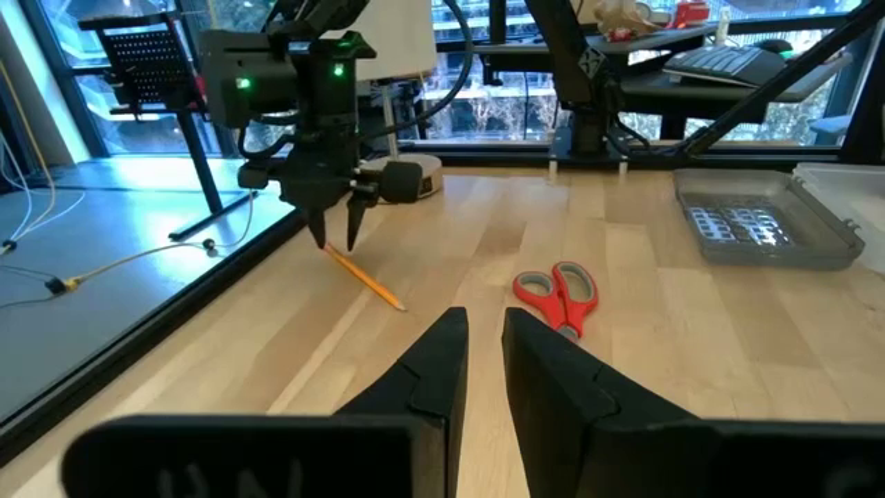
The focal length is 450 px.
Q: How much space is there between your fingertips and the scissors at (563, 303)?
A: 30.1 cm
Q: Tell me the sideways offset of the orange pencil at (336, 255) relative to the end effector.
A: 13.6 cm to the left
Q: Along the approach direction, how far must the gripper still advance to reach the orange pencil at (336, 255)?
A: 37.9 cm
